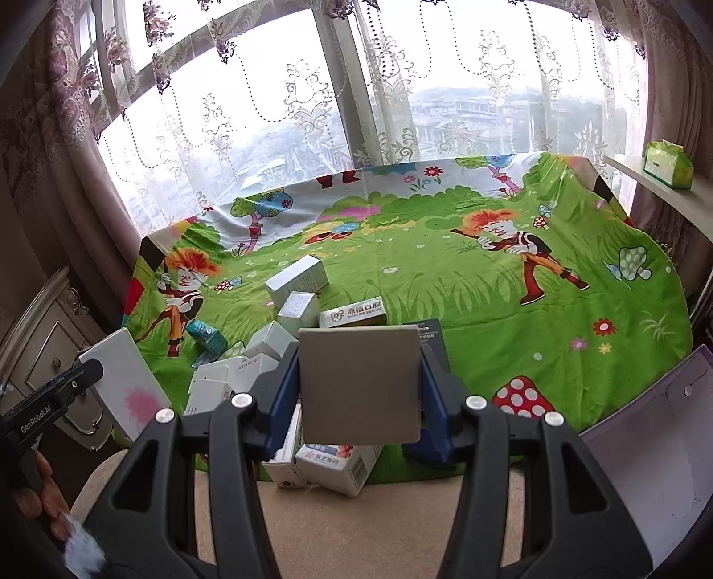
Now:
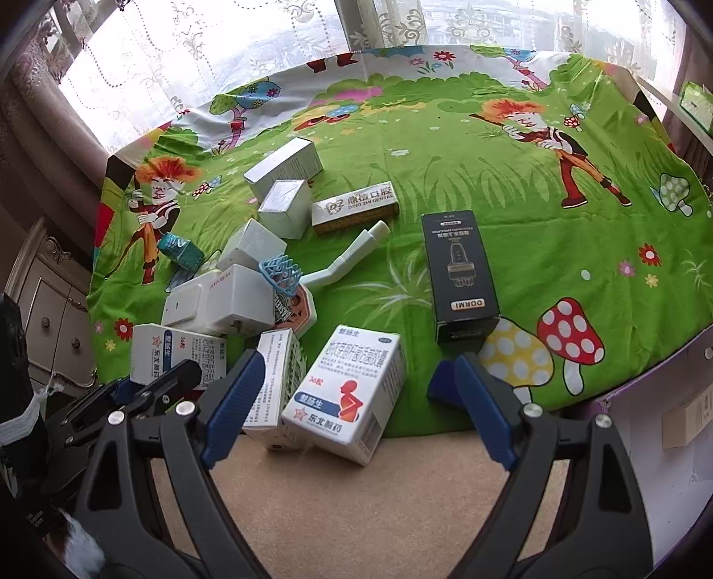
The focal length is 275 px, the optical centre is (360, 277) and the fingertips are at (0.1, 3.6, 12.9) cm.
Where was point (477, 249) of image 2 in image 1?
[440, 348]
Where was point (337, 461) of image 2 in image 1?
[333, 494]
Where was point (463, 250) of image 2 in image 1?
[430, 349]
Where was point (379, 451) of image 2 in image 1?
[365, 490]
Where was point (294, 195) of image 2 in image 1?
[306, 305]
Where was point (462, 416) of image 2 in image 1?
[431, 469]
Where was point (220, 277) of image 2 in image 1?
[247, 362]
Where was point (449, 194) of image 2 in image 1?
[427, 305]
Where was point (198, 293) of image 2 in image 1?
[226, 372]
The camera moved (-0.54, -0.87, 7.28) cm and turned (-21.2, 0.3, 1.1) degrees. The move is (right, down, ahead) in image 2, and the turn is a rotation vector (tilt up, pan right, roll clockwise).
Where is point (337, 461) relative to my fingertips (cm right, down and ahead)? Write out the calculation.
In image 1: (333, 494)
Lens distortion: too large to triangulate
Depth: about 12.6 cm
Right of the camera: about -1.3 cm
Down from the camera: about 10.1 cm
From the fingertips = (right, down, depth) - fingertips = (-1.3, 10.1, 12.6) - (0.1, 3.6, 12.9) = (-1.4, 6.5, -0.3) cm
Between the fingers? no
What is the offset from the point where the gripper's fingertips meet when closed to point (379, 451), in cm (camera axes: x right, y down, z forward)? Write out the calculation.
In image 1: (365, 490)
Lens distortion: too large to triangulate
Depth: about 13.4 cm
Right of the camera: about 1.1 cm
Down from the camera: about 10.0 cm
From the fingertips = (right, down, depth) - fingertips = (1.1, 10.0, 13.4) - (0.1, 3.6, 12.9) = (1.0, 6.4, 0.5) cm
Between the fingers? no
